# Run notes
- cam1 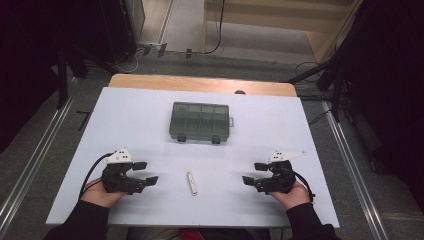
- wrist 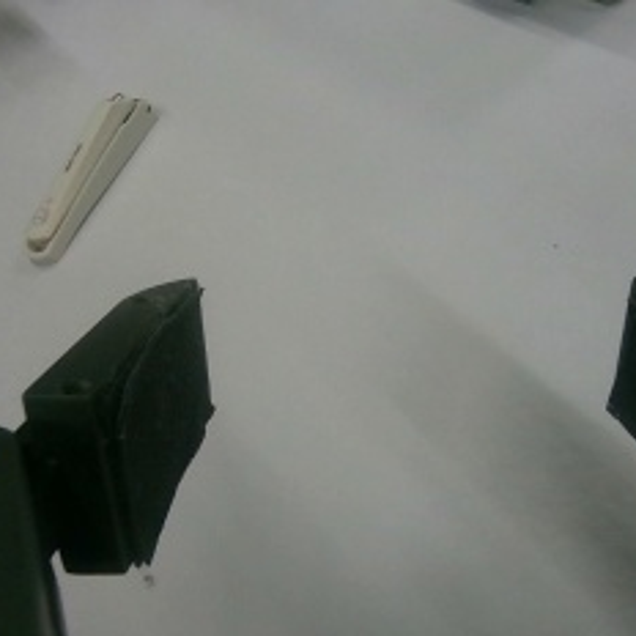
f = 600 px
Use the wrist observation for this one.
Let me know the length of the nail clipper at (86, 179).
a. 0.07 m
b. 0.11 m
a
